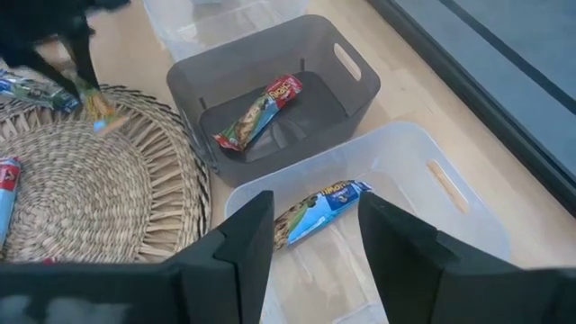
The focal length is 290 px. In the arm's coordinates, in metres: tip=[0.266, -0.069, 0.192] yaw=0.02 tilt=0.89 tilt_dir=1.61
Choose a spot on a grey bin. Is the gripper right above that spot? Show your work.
Grey bin: at (360, 82)
Where the gripper would land: (304, 288)
Offset right in the image ≈ 0.068 m
Offset up in the image ≈ 0.209 m
Image right, in the arm's axes = (cos(yaw), sin(yaw)) = (cos(0.02), sin(0.02)) = (1.000, 0.020)
Image up, in the arm's axes = (-sin(yaw), cos(yaw)) = (-0.020, 1.000)
Move = offset right * image right + offset up * image up = 0.068 * (1.000, 0.020) + 0.209 * (-0.020, 1.000) = (0.064, 0.210) m
Target = tip + move = (0.266, -0.069) + (0.064, 0.210) = (0.330, 0.141) m
Length of the move = sqrt(0.064^2 + 0.210^2) = 0.220 m
Lined up (within 0.02 m)? 0.220 >= 0.02, so no
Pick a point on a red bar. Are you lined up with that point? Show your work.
Red bar: at (262, 111)
Where the gripper would land: (304, 288)
Offset right in the image ≈ -0.046 m
Offset up in the image ≈ 0.196 m
Image right, in the arm's axes = (cos(yaw), sin(yaw)) = (cos(0.02), sin(0.02)) = (1.000, 0.020)
Image up, in the arm's axes = (-sin(yaw), cos(yaw)) = (-0.020, 1.000)
Move = offset right * image right + offset up * image up = -0.046 * (1.000, 0.020) + 0.196 * (-0.020, 1.000) = (-0.050, 0.195) m
Target = tip + move = (0.266, -0.069) + (-0.050, 0.195) = (0.216, 0.126) m
Length of the move = sqrt((-0.050)^2 + 0.195^2) = 0.201 m
Lined up (within 0.02 m)? 0.201 >= 0.02, so no
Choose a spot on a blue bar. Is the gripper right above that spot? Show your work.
Blue bar: at (319, 206)
Where the gripper would land: (304, 288)
Offset right in the image ≈ 0.017 m
Offset up in the image ≈ 0.074 m
Image right, in the arm's axes = (cos(yaw), sin(yaw)) = (cos(0.02), sin(0.02)) = (1.000, 0.020)
Image up, in the arm's axes = (-sin(yaw), cos(yaw)) = (-0.020, 1.000)
Move = offset right * image right + offset up * image up = 0.017 * (1.000, 0.020) + 0.074 * (-0.020, 1.000) = (0.016, 0.074) m
Target = tip + move = (0.266, -0.069) + (0.016, 0.074) = (0.282, 0.005) m
Length of the move = sqrt(0.016^2 + 0.074^2) = 0.076 m
Lined up (within 0.02 m)? 0.076 >= 0.02, so no
